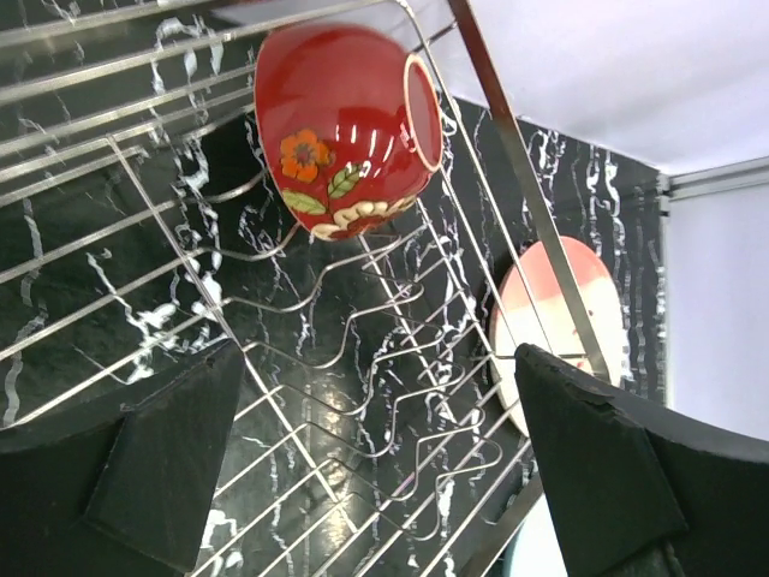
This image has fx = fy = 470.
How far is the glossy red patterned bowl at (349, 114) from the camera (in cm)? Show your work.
True size ≈ 9.8 cm
Edge pixels: (334, 23), (364, 229)
Size in the image = √((364 − 334)² + (229 − 23)²) = 208 px
Distance = focal length × true size / size in the image = 470 × 9.8 / 208 = 22.1 cm
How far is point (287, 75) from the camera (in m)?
0.21
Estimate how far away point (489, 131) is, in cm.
43.4
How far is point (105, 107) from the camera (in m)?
0.26
